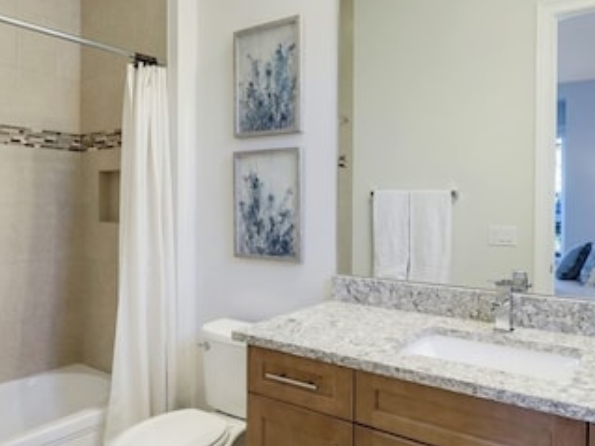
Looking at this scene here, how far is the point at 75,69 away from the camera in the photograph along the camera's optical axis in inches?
115

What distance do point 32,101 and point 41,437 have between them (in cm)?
168

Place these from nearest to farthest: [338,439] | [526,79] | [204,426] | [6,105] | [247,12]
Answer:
1. [338,439]
2. [526,79]
3. [204,426]
4. [247,12]
5. [6,105]

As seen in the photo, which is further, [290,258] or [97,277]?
[97,277]

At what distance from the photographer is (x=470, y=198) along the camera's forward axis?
5.45 feet

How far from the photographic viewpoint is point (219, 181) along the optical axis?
92.1 inches

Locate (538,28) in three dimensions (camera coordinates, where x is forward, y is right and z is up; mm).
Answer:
(1519, 743, 597)

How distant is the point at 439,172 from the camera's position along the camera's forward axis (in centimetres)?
173

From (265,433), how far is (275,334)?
0.28 m

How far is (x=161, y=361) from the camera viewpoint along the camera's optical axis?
2308 mm

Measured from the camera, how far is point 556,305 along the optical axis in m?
1.49

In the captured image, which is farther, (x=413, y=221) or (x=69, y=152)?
(x=69, y=152)

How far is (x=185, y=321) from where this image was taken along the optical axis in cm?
241

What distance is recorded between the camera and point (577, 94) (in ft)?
4.81

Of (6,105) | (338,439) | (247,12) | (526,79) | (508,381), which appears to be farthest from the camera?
(6,105)

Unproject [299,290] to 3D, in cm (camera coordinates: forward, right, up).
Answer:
(208, 1, -27)

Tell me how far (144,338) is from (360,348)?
4.13 feet

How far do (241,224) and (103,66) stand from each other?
1.32 m

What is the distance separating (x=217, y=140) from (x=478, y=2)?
1.24m

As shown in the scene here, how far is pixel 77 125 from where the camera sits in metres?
2.95

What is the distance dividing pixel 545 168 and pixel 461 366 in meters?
0.71

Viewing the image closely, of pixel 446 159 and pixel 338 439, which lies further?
pixel 446 159

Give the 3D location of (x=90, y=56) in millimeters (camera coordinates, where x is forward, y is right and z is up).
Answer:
(2882, -1144, 926)
